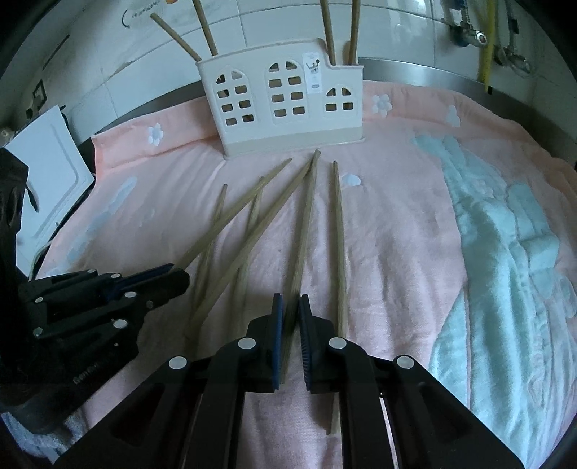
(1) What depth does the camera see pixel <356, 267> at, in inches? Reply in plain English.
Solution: The range from the camera to pixel <356, 267> is 5.6 inches.
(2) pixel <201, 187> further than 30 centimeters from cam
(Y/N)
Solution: N
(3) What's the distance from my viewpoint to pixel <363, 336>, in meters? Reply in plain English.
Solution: Along the camera's viewing axis, pixel <363, 336> is 0.112 meters out.
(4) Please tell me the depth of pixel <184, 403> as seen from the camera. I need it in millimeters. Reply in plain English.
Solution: The depth of pixel <184, 403> is 51 millimeters.
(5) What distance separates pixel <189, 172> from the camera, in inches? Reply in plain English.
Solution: Pixel <189, 172> has a depth from the camera of 10.7 inches.
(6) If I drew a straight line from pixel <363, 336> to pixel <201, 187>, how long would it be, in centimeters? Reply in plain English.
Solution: The actual distance between pixel <363, 336> and pixel <201, 187> is close to 22.6 centimeters.
